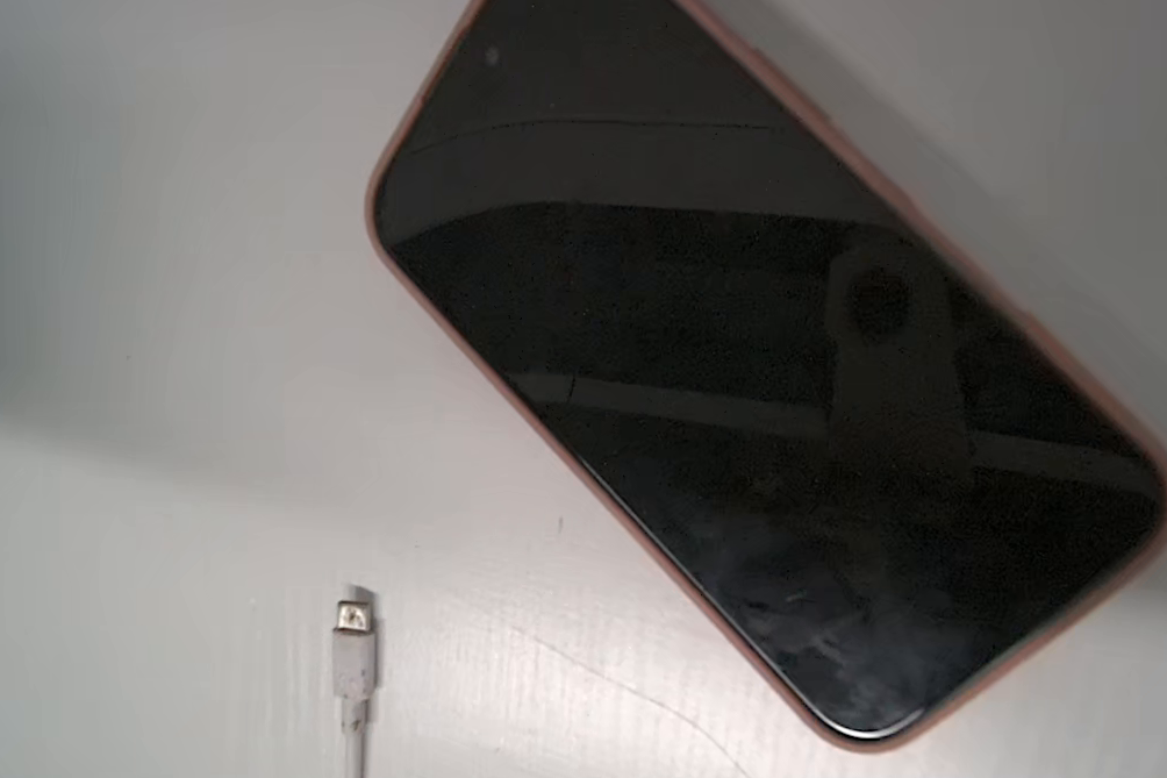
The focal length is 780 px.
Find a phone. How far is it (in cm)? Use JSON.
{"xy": [873, 468], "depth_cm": 14.1}
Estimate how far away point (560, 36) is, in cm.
14.7
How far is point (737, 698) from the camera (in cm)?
16.8
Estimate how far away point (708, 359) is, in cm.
14.8
